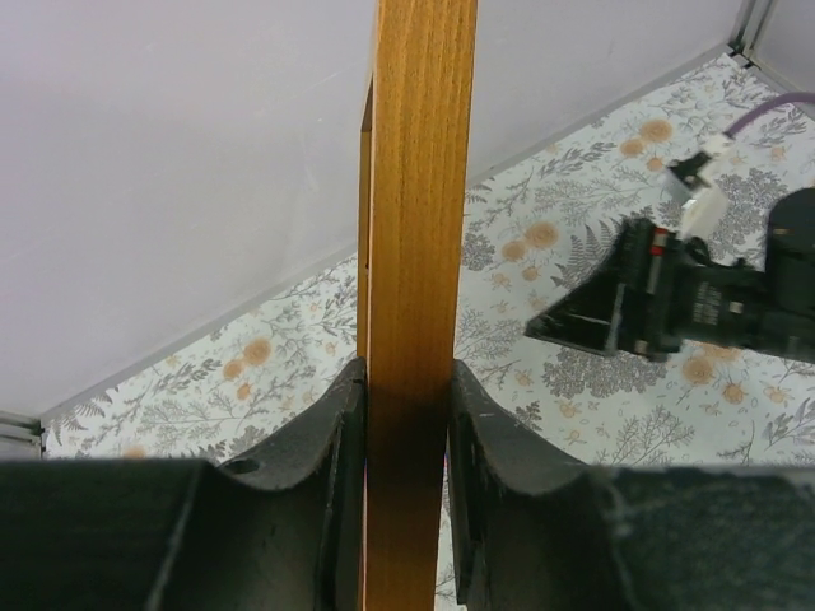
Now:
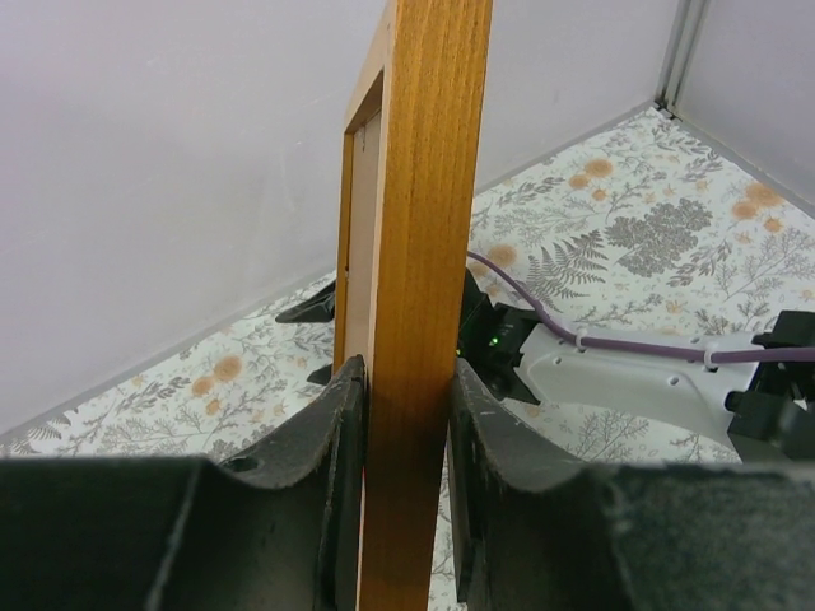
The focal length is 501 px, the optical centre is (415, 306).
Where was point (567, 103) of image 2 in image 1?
[623, 55]
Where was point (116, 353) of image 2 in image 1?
[149, 334]
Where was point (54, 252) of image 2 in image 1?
[75, 246]
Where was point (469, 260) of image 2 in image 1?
[503, 241]
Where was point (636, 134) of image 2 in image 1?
[703, 88]
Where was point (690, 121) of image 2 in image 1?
[771, 68]
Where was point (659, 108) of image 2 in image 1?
[733, 54]
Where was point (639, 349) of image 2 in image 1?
moved
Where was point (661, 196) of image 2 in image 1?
[727, 166]
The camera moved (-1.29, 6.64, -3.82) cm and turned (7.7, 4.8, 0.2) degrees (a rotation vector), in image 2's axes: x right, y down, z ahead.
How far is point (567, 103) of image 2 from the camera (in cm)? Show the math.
In image 1: (623, 55)
Lens distortion: small
Corrected for the turn = (623, 55) rotated by (-7.7, -4.8, -0.2) degrees = (565, 140)
Parallax in y = 140 - 103 = 37 px
Pixels from centre = 140 - 306 = -166 px
Depth = (focal length × move down - pixels from centre × move ahead) / parallax = (501 × 6.64 - (-166) × (-3.82)) / 37 = (3326.64 - 634.12) / 37 = 2692.52 / 37 = 72.8 cm
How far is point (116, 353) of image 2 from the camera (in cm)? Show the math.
In image 1: (149, 334)
Lens distortion: small
Corrected for the turn = (149, 334) rotated by (-7.7, -4.8, -0.2) degrees = (87, 407)
Parallax in y = 407 - 353 = 54 px
Pixels from centre = 407 - 306 = 101 px
Depth = (focal length × move down - pixels from centre × move ahead) / parallax = (501 × 6.64 - 101 × (-3.82)) / 54 = (3326.64 - (-385.82)) / 54 = 3712.46 / 54 = 68.7 cm
